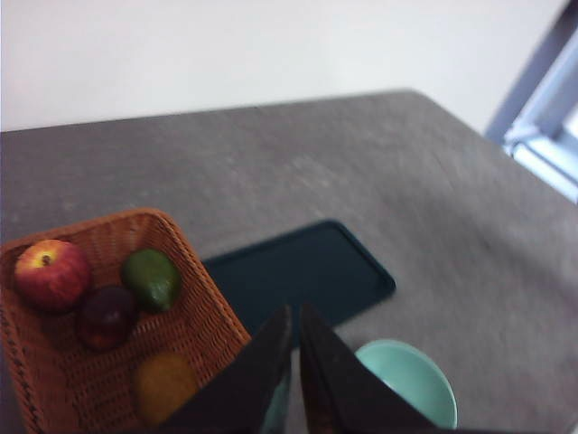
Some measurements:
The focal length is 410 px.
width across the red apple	7 cm
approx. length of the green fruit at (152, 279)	8 cm
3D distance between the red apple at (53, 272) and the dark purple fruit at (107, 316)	7 cm
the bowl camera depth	47 cm
